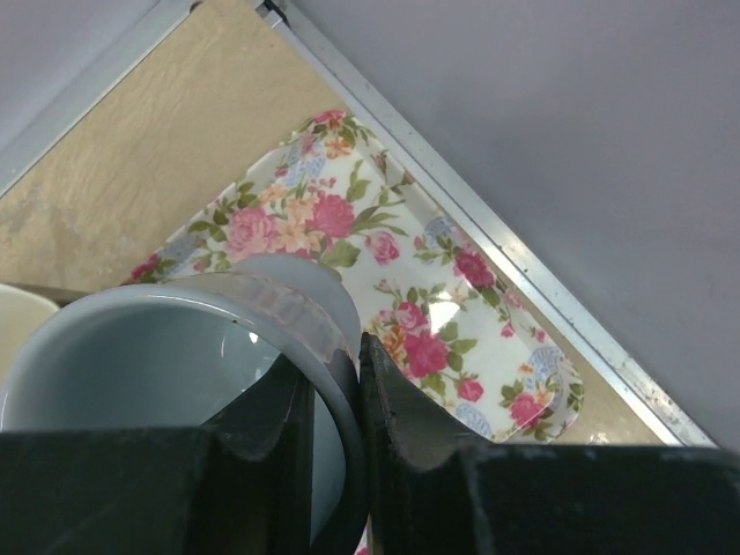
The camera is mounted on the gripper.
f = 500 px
(1) Tell which is farther away: point column 615, row 67 or point column 340, row 190. Reply in plain English.
Solution: Point column 340, row 190 is the more distant one.
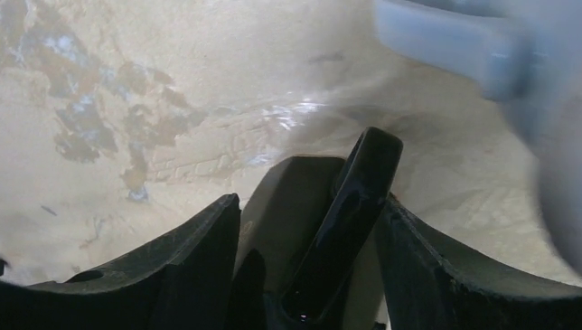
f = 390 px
(2) Tell which is farther away: point column 318, row 99 or point column 217, row 193. Reply in plain English.
Solution: Point column 217, row 193 is the more distant one.
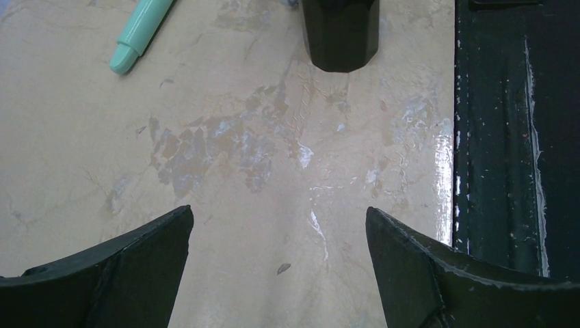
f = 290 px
(3) Tell which is farther away: point column 308, row 159 or point column 351, row 273. Reply in plain English.
Solution: Point column 308, row 159 is the more distant one.
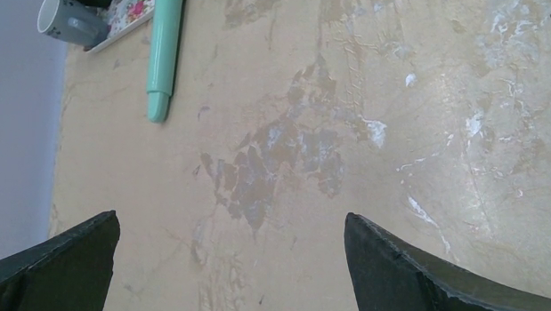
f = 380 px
(4) Tell which is farther away: point column 523, row 49 or point column 351, row 240. Reply in plain English.
Solution: Point column 523, row 49 is the more distant one.
